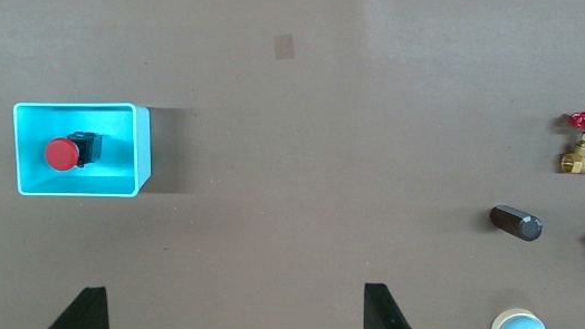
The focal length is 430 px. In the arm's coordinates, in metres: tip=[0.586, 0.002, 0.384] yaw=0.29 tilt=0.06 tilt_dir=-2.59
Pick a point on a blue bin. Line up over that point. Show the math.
Blue bin: pixel (120, 172)
Going straight down, the gripper lands at: (277, 148)
Error right in the image ≈ -0.207 m
Error up in the image ≈ -0.029 m
Image right, in the arm's axes = (cos(yaw), sin(yaw)) = (cos(0.29), sin(0.29)) = (0.958, 0.286)
Image up, in the arm's axes = (-sin(yaw), cos(yaw)) = (-0.286, 0.958)
Move = error right × image right + error up × image up = -0.207 × (0.958, 0.286) + (-0.029) × (-0.286, 0.958) = (-0.190, -0.087) m
Goal = tip + move = (0.586, 0.002) + (-0.190, -0.087) = (0.396, -0.085) m
Distance to move = √((-0.190)² + (-0.087)²) = 0.209 m
Already lined up (within 0.02 m)? 0.209 ≥ 0.02, so no
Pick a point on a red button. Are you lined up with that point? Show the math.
Red button: pixel (63, 152)
Going straight down, the gripper lands at: (277, 148)
Error right in the image ≈ -0.240 m
Error up in the image ≈ 0.010 m
Image right, in the arm's axes = (cos(yaw), sin(yaw)) = (cos(0.29), sin(0.29)) = (0.958, 0.286)
Image up, in the arm's axes = (-sin(yaw), cos(yaw)) = (-0.286, 0.958)
Move = error right × image right + error up × image up = -0.240 × (0.958, 0.286) + 0.010 × (-0.286, 0.958) = (-0.233, -0.059) m
Goal = tip + move = (0.586, 0.002) + (-0.233, -0.059) = (0.353, -0.057) m
Distance to move = √((-0.233)² + (-0.059)²) = 0.240 m
Lined up (within 0.02 m)? 0.240 ≥ 0.02, so no
